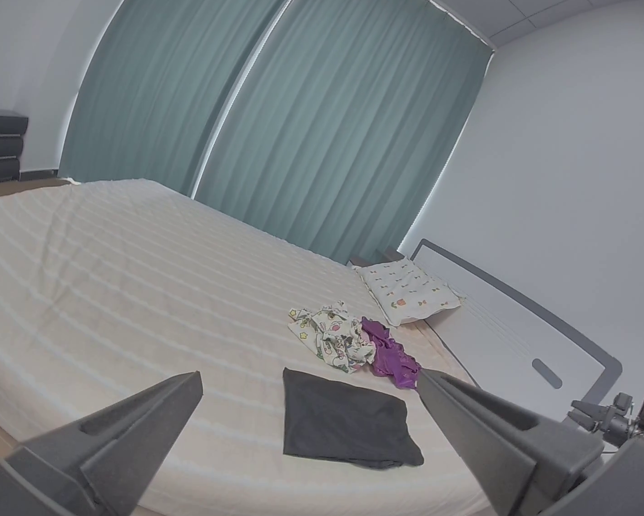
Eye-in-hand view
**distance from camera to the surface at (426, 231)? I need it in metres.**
1.76 m

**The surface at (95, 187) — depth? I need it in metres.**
0.81 m

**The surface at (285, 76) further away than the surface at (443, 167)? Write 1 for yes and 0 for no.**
0

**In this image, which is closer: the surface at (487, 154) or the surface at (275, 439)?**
the surface at (275, 439)

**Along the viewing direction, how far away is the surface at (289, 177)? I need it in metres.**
1.77 m

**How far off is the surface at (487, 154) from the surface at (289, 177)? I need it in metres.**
1.47 m

